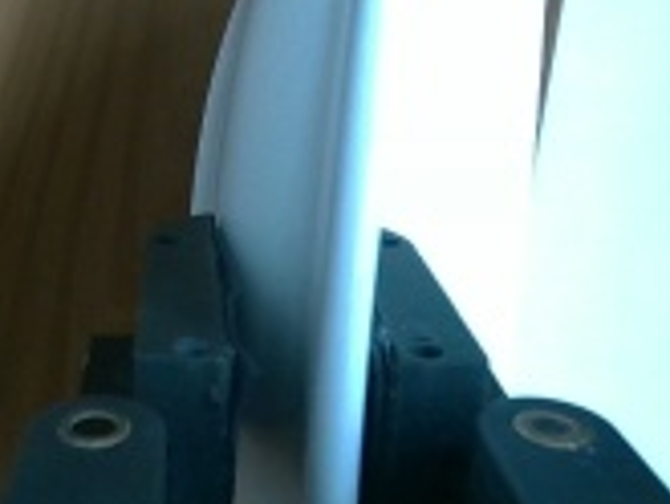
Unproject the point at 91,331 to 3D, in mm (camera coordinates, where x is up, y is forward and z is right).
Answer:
(-16, 173, -49)

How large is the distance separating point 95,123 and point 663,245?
0.359 meters

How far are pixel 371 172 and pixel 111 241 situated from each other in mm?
109

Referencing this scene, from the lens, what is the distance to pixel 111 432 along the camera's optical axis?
0.069m

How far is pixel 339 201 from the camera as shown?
7.9 centimetres

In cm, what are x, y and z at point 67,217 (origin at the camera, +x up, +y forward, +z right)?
(0.7, 16.8, -5.3)

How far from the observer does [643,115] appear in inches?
17.41

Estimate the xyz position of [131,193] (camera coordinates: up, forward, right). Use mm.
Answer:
(12, 181, -43)

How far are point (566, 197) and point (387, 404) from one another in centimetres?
30.5

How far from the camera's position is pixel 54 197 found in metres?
0.166

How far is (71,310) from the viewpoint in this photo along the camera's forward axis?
0.169 meters

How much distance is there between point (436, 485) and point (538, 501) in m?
0.017

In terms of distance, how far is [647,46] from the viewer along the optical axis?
0.444m

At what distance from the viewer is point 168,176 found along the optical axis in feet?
0.623

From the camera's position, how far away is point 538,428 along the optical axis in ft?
0.252

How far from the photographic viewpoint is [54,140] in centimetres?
16.5

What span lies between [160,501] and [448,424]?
29mm

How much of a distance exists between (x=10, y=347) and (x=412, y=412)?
0.103m
